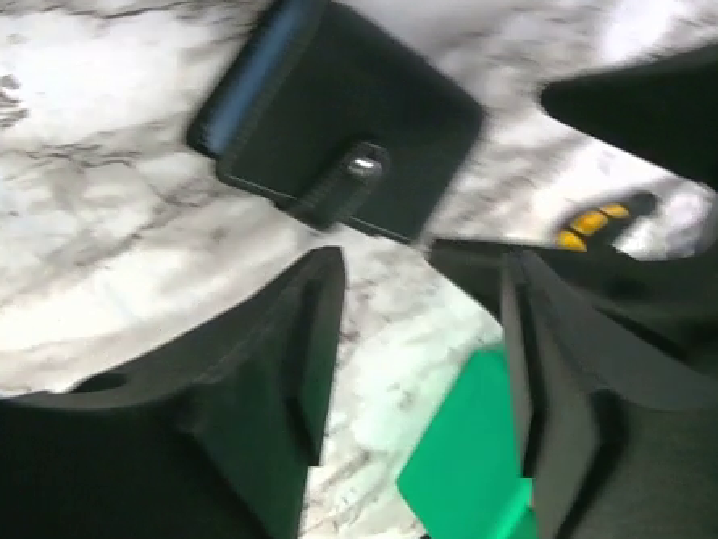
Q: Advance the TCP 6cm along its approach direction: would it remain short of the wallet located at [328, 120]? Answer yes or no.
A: yes
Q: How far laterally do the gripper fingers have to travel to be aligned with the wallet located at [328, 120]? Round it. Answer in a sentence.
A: The lateral move that lines the hand up with the wallet located at [328, 120] is 0.04m left.
